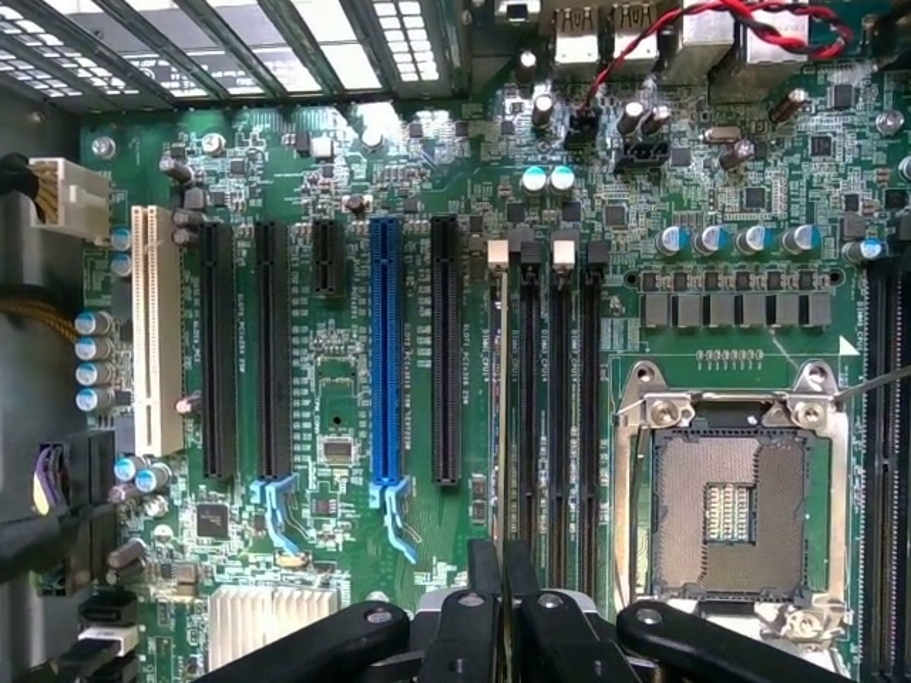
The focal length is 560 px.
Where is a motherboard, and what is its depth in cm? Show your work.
Position in the image: (409, 330)
Opposite edges: (87, 376), (892, 368)
Size in pixels = √((892 − 87)² + (376 − 368)²) = 805 px
Real size ≈ 27.6 cm
Depth = focal length × real size ÷ size in pixels = 560 × 27.6 ÷ 805 = 19.2 cm
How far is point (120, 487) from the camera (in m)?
0.196
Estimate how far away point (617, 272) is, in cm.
19.1
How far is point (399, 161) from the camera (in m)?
0.197
